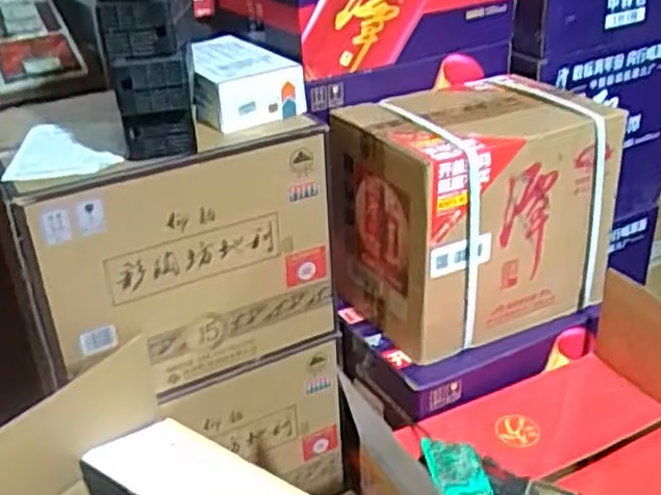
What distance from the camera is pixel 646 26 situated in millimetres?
1209

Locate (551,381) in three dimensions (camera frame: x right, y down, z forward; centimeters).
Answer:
(30.3, 18.4, 105.2)

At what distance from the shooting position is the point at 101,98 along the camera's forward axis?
1079 mm

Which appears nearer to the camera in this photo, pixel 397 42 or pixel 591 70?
pixel 397 42

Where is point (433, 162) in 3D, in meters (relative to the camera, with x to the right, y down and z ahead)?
(0.118, -0.097, 0.876)

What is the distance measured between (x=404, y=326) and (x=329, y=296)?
11.5 cm

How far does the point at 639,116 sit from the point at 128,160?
34.27 inches

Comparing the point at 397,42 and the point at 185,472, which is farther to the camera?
the point at 397,42

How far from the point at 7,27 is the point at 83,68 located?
0.17 metres

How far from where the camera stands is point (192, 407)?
1016 mm

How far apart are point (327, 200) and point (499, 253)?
23.3 cm

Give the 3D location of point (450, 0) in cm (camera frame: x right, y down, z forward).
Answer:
(16.8, -34.8, 107.6)

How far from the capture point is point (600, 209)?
1.04m

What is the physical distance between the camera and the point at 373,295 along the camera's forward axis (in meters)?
1.06

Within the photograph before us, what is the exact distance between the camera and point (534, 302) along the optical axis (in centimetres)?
105.1

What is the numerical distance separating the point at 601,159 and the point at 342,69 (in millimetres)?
359

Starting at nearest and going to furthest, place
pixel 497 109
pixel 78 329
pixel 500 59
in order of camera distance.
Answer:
pixel 78 329 → pixel 497 109 → pixel 500 59

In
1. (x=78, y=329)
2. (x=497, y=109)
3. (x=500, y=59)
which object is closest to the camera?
(x=78, y=329)

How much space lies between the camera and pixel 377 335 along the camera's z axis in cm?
106.6

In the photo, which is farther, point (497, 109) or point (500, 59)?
point (500, 59)

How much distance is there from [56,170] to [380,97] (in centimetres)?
45.6

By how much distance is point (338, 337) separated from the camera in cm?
110.1

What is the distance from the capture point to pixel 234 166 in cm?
90.8
